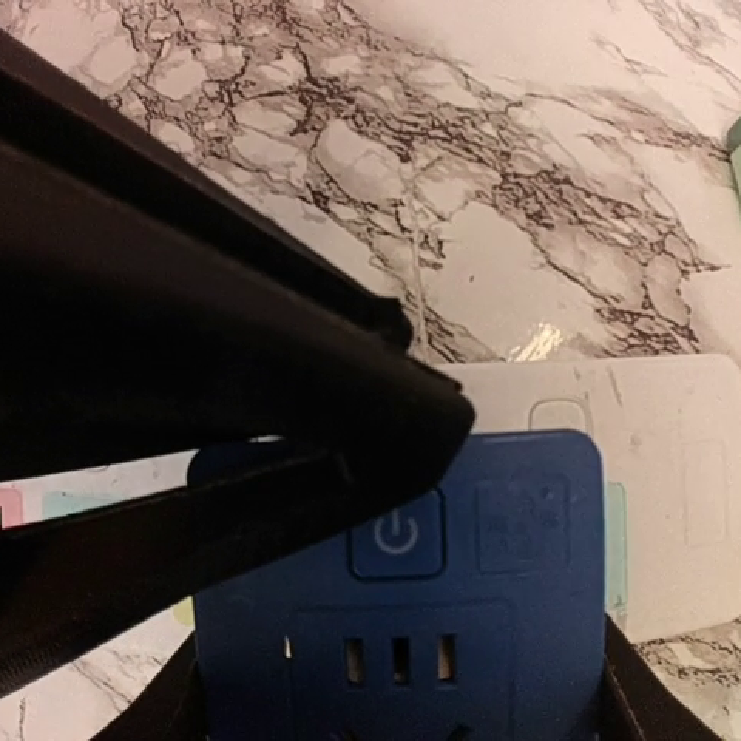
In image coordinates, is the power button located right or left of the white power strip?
left
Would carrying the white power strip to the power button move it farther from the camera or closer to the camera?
closer
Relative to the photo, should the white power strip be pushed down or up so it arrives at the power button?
down
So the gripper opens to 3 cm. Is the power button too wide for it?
no
